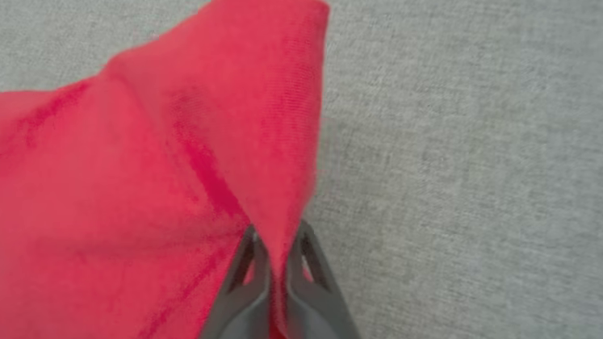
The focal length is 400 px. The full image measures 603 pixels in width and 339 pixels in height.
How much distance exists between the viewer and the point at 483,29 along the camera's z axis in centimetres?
16.6

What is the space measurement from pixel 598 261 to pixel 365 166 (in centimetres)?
7.8

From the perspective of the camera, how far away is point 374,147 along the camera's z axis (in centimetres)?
15.5

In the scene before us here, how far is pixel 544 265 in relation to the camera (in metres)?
0.131

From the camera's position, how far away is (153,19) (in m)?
0.207

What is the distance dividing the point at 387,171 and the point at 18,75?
211 millimetres

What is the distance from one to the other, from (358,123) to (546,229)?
0.072 m

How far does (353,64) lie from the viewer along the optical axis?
6.73 inches

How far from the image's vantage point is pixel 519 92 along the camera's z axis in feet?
0.503

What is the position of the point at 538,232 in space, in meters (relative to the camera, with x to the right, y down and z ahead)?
(0.076, 0.021, 0.135)

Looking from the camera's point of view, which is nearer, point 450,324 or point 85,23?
point 450,324

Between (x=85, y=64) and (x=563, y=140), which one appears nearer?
(x=563, y=140)

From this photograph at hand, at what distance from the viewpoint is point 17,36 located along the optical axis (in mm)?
230

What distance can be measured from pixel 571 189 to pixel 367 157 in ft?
0.218

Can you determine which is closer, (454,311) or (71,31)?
(454,311)

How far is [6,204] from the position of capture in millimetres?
140

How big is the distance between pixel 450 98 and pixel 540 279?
0.070 meters

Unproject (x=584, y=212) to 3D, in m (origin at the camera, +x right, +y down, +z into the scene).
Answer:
(0.090, 0.014, 0.134)

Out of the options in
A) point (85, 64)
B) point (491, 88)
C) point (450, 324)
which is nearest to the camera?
point (450, 324)

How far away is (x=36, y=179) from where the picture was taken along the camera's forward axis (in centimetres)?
14.0

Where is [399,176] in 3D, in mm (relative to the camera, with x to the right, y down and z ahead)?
(35, 3, 150)

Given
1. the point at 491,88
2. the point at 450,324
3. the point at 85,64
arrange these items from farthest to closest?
the point at 85,64
the point at 491,88
the point at 450,324
